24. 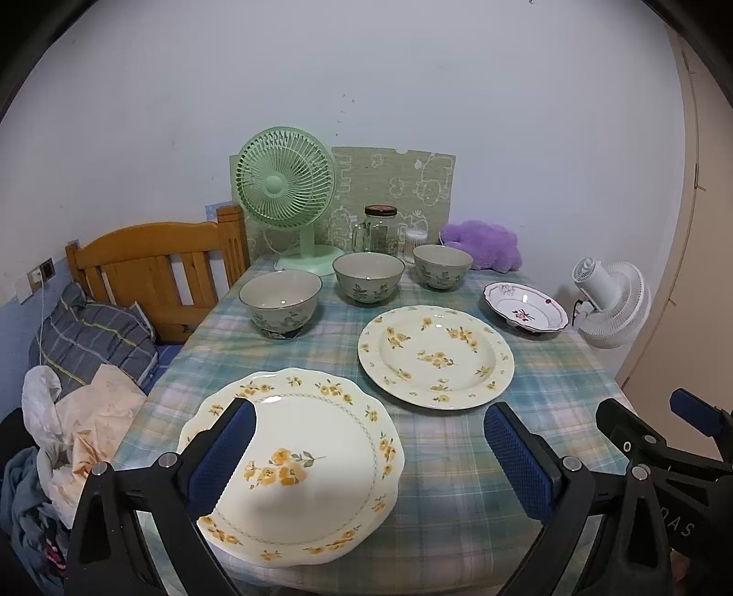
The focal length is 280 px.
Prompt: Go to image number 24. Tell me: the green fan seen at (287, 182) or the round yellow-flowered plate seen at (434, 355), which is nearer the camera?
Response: the round yellow-flowered plate

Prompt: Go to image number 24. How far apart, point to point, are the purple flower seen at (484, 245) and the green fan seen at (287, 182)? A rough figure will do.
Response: 48 cm

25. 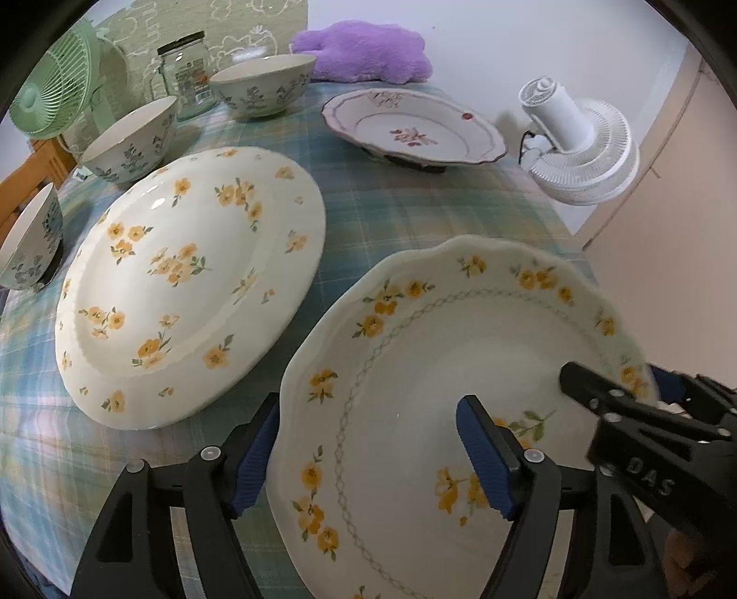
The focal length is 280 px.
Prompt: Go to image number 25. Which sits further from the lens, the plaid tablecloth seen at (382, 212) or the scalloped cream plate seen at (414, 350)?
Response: the plaid tablecloth

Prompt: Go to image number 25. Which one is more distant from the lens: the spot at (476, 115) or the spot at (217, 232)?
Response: the spot at (476, 115)

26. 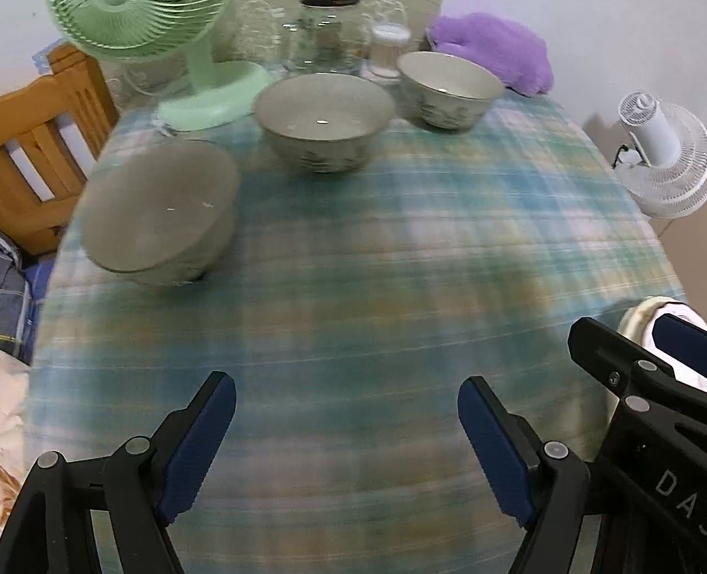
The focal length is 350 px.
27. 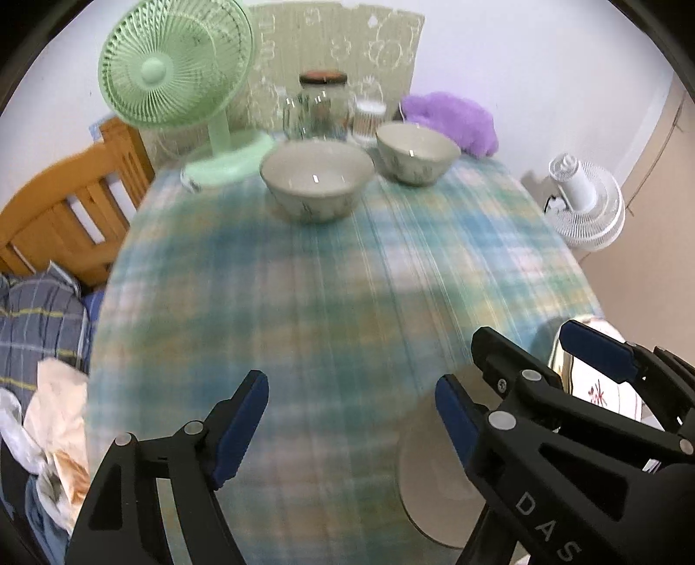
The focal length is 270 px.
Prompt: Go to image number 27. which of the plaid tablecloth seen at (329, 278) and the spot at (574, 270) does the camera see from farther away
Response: the spot at (574, 270)

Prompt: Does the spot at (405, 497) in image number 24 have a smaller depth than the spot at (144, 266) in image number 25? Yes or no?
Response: no

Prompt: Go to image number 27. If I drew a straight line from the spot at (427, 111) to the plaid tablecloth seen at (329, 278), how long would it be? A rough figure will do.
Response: 41 cm

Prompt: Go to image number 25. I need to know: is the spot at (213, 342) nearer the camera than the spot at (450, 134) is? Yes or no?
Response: yes

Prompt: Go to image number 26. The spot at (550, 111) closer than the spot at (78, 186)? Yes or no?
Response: yes

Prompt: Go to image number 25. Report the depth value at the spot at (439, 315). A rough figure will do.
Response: 13 cm

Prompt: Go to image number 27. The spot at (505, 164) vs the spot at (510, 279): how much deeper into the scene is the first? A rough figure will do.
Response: 30 cm

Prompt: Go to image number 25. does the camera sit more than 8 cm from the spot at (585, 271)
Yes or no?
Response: yes

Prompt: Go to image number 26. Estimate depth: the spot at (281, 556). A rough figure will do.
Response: 16 cm

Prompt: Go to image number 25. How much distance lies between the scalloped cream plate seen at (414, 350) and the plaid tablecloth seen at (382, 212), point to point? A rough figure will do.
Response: 11 cm

